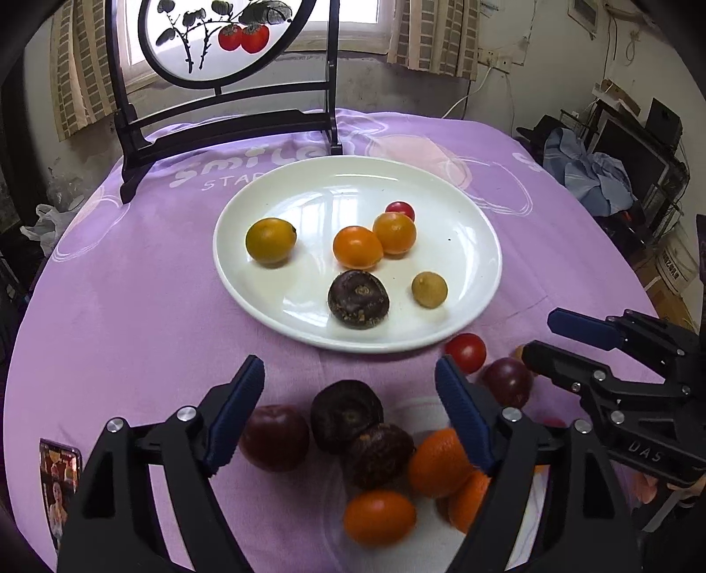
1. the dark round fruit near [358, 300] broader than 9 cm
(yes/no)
No
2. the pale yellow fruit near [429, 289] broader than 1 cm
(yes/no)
Yes
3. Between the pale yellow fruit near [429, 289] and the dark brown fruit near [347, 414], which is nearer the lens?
dark brown fruit
